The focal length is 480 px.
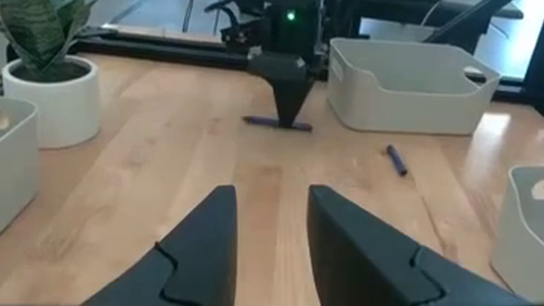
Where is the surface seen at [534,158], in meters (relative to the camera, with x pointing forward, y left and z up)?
(0.599, -0.310, -0.005)

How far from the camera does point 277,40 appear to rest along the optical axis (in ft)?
1.66

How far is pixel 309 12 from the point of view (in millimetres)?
485

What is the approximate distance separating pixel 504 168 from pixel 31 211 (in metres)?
0.50

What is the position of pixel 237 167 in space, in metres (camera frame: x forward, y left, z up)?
(0.499, 0.037, -0.014)

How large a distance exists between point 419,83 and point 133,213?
43.8 centimetres

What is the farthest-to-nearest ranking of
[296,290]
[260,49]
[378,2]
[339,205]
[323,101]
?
1. [378,2]
2. [323,101]
3. [260,49]
4. [296,290]
5. [339,205]

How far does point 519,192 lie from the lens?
15.92 inches

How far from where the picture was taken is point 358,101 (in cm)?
57.7

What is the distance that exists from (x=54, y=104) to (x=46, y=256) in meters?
0.17

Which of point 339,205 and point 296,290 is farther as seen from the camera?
point 296,290

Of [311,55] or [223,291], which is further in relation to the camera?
[311,55]

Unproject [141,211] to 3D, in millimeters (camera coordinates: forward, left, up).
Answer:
(413, 114, -51)

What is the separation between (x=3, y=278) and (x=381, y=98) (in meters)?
0.43

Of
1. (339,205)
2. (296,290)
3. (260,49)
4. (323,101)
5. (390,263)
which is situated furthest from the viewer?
(323,101)

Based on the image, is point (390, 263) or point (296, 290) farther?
point (296, 290)

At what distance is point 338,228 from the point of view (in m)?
0.09

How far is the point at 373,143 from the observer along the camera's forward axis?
0.58 metres

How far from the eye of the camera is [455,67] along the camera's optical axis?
65.0 centimetres

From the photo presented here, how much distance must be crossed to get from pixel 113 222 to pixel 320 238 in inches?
13.19

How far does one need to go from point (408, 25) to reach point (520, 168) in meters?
0.83

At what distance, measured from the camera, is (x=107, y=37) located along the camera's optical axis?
78.9 centimetres

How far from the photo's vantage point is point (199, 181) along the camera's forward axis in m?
0.47
